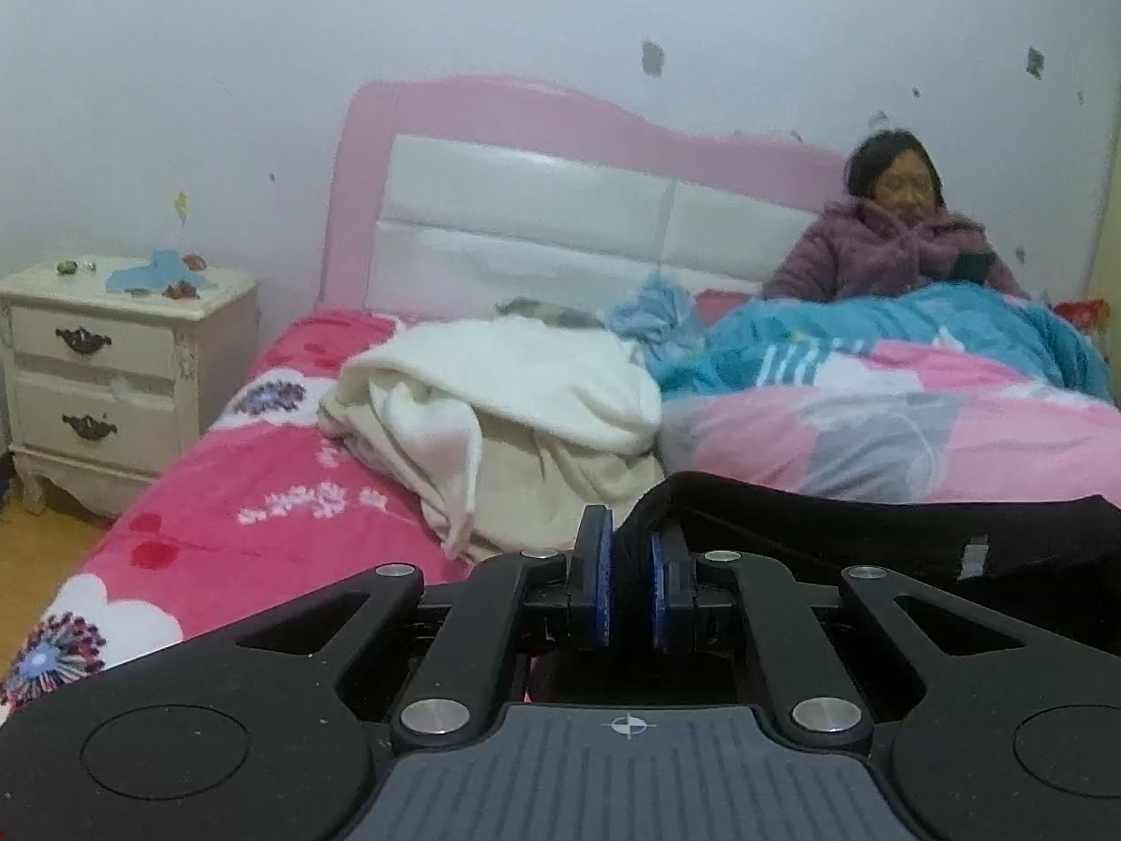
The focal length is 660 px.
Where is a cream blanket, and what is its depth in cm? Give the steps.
Location: (514, 424)
Edge pixels: (351, 449), (659, 424)
Size in pixels = √((659 − 351)² + (449 − 424)²) = 309 px
Physical size ≈ 39.0 cm
Distance = focal length × physical size ÷ size in pixels = 660 × 39.0 ÷ 309 = 83.3 cm
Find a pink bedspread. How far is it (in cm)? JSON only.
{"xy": [263, 516], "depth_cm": 61.9}
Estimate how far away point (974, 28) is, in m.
1.461
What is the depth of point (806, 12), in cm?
140.3
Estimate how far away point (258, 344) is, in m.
1.378
